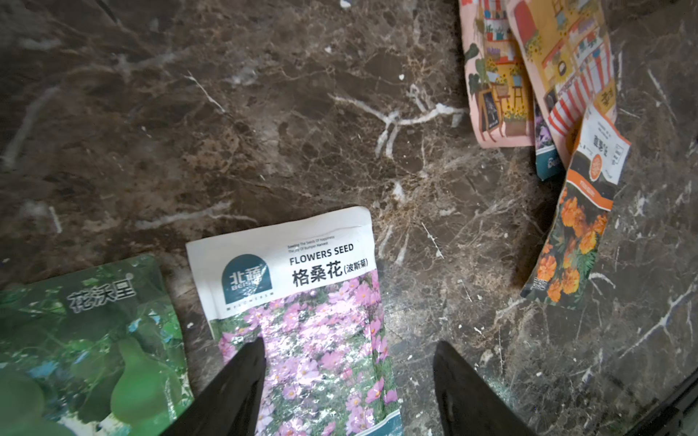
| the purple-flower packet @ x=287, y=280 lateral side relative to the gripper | left |
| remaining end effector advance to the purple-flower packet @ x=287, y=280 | 56 millimeters |
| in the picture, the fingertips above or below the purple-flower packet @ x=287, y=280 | below |
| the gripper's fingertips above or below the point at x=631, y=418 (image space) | above |
